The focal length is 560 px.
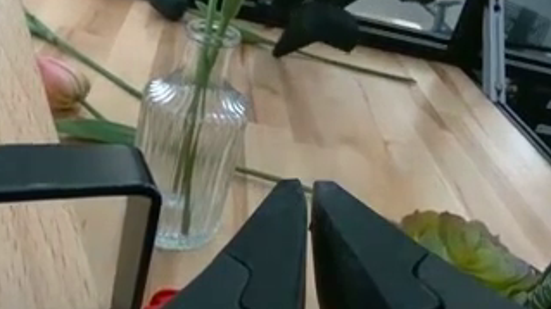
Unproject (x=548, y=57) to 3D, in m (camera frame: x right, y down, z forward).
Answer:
(0.435, -0.155, 0.893)

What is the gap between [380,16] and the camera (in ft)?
2.832

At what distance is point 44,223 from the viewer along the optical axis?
0.110m

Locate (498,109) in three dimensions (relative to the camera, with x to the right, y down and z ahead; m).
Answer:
(0.289, -0.059, 0.733)

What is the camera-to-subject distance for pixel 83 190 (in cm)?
7.7

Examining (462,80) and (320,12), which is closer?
(320,12)

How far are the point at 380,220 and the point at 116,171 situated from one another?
40 mm

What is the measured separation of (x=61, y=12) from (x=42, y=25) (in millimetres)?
64

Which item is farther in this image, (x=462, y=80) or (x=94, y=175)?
(x=462, y=80)

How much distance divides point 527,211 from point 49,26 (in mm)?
519

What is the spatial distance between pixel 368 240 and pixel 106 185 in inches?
1.48

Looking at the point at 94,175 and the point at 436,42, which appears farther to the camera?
the point at 436,42

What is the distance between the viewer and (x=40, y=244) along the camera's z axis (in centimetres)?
10.5

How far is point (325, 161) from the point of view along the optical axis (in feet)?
1.611

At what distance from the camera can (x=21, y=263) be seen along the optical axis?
10.1cm

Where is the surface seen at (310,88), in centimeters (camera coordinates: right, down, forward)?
(3.7, -7.3, 61.6)

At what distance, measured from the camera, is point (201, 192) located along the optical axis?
0.341 meters

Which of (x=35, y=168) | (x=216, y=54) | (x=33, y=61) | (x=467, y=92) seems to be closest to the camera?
(x=35, y=168)

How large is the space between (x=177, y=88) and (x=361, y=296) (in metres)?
0.268

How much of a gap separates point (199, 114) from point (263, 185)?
0.133 meters

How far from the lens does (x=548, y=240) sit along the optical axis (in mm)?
496

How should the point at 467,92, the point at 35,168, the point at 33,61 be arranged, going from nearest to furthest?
the point at 35,168, the point at 33,61, the point at 467,92

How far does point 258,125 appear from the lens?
0.516 metres
